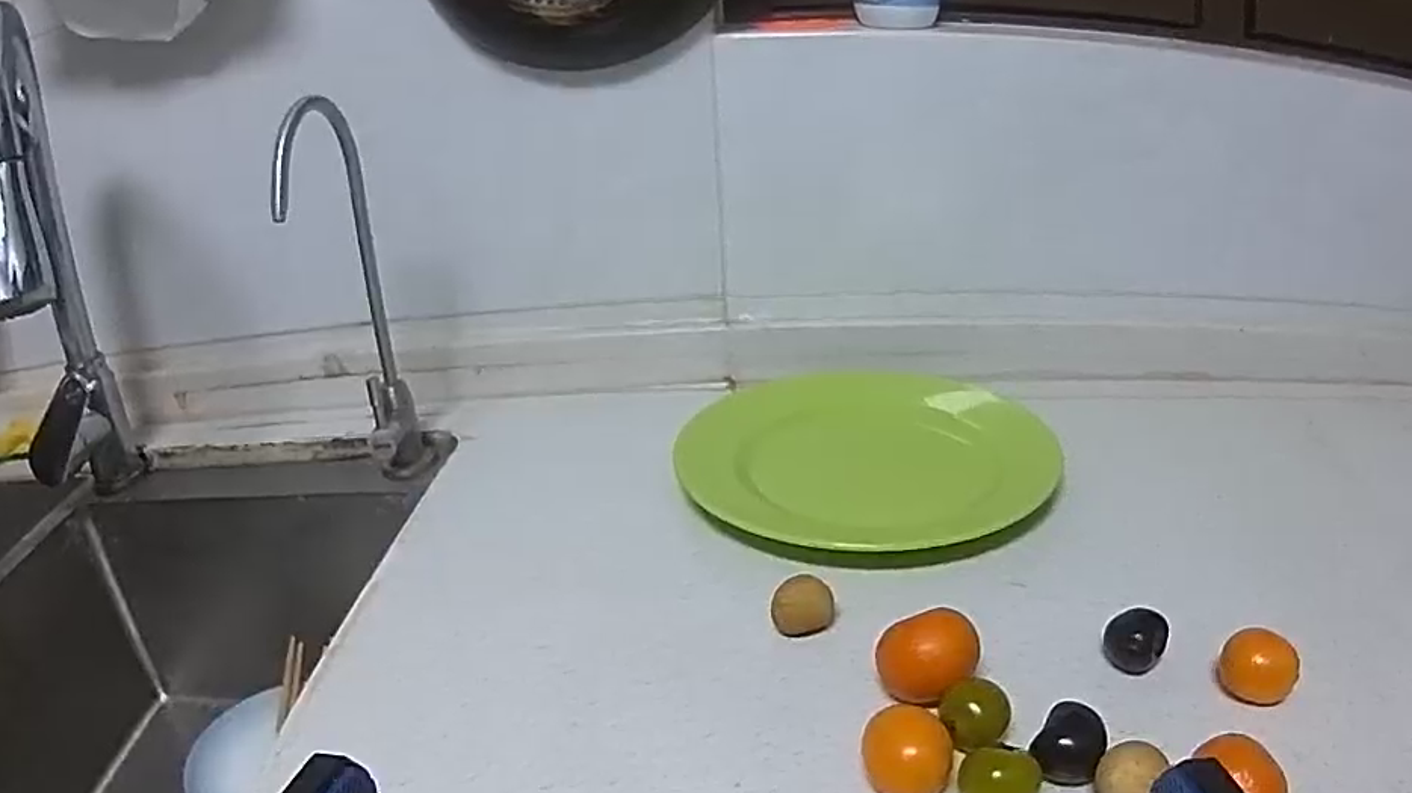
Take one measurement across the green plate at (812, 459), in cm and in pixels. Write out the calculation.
Physical size ≈ 21.6 cm
Edge pixels: (675, 462), (1062, 462)
Size in the image = 1062 - 675 = 387 px
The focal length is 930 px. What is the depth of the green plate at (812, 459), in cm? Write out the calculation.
Distance from the camera = focal length * physical size / size in the image = 930 * 21.6 / 387 = 51.9 cm
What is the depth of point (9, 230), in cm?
35.2
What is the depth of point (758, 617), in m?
0.421
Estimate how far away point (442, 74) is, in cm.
56.4
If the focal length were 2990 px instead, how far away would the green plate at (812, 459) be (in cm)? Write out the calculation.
Distance from the camera = focal length * physical size / size in the image = 2990 * 21.6 / 387 = 166.9 cm
